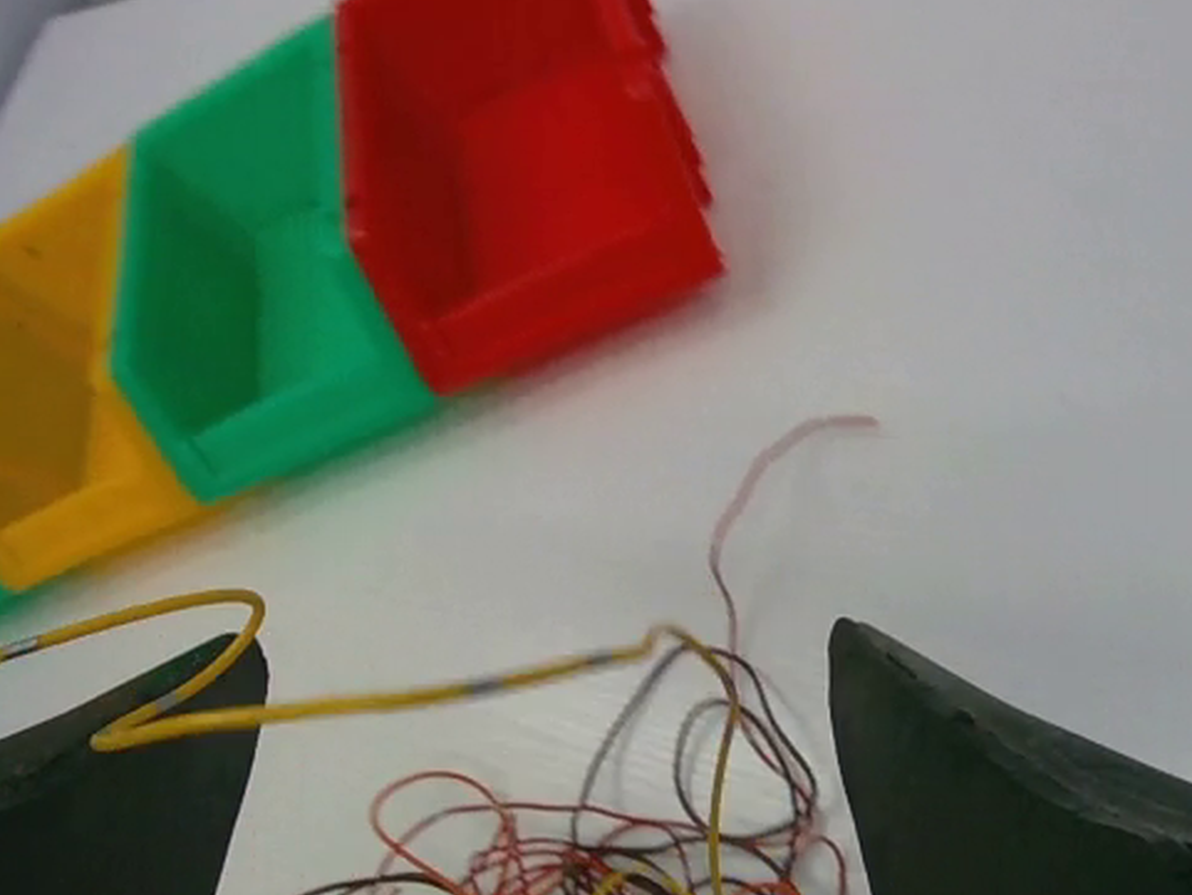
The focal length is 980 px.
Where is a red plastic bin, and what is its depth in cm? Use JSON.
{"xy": [526, 179], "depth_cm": 42.3}
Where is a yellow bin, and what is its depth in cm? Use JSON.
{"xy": [40, 464], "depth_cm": 47.7}
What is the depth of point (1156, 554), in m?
0.26
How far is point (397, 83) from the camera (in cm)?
41.7
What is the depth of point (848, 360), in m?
0.33
